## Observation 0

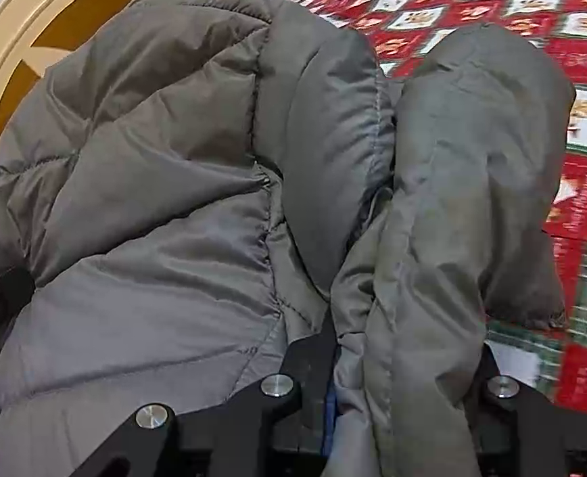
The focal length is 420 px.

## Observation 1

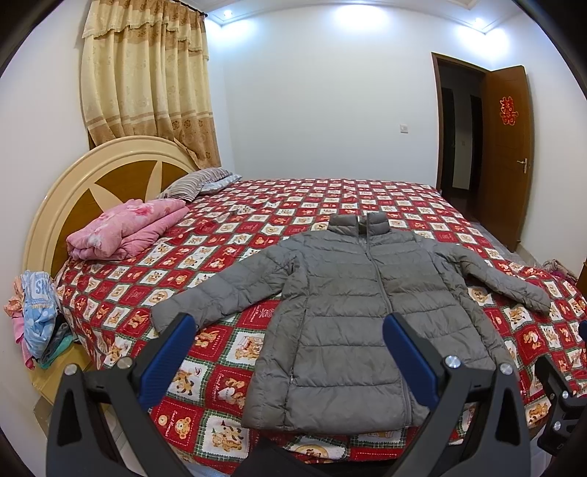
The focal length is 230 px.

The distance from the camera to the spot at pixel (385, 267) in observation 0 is 8.6 centimetres.
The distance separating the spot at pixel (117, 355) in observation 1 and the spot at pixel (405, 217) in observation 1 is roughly 107.0 centimetres.
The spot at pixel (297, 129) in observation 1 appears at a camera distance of 227.0 centimetres.
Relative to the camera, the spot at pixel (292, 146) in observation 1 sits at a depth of 238.4 centimetres.
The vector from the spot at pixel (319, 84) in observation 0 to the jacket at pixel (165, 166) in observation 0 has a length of 6.6 centimetres.
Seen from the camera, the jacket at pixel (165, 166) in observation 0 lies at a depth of 14.5 centimetres.
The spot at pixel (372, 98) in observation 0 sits 10.7 centimetres from the camera.
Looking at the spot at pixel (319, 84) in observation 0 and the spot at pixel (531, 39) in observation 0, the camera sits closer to the spot at pixel (319, 84) in observation 0.
